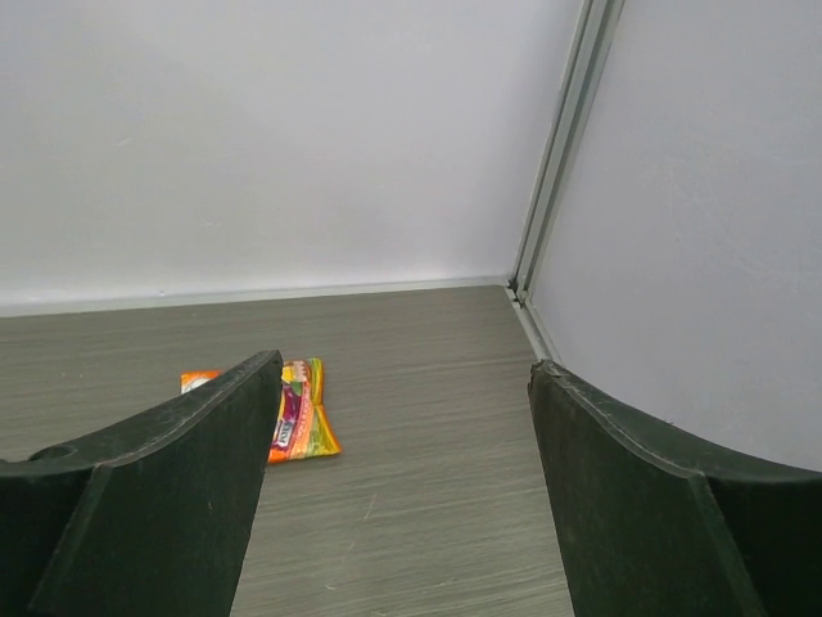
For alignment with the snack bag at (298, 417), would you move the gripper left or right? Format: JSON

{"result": "left"}

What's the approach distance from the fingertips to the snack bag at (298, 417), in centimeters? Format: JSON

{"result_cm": 17}

